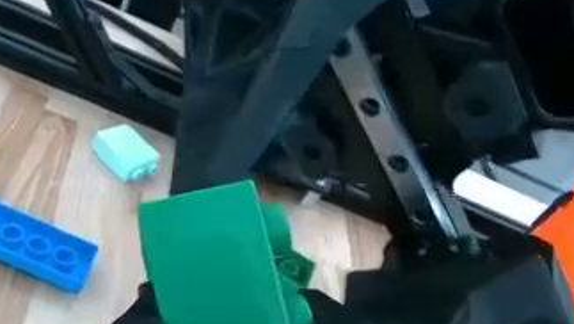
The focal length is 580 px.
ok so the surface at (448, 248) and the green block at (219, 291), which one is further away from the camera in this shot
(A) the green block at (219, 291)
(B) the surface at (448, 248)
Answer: B
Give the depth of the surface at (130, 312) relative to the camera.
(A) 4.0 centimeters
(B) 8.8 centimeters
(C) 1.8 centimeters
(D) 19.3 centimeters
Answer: B
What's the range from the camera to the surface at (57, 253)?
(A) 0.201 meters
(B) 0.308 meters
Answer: B
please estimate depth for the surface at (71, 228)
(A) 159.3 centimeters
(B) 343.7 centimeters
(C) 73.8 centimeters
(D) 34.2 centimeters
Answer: D
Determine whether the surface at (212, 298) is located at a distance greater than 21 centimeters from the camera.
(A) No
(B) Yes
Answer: A
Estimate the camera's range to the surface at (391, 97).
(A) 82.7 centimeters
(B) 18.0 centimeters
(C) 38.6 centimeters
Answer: B
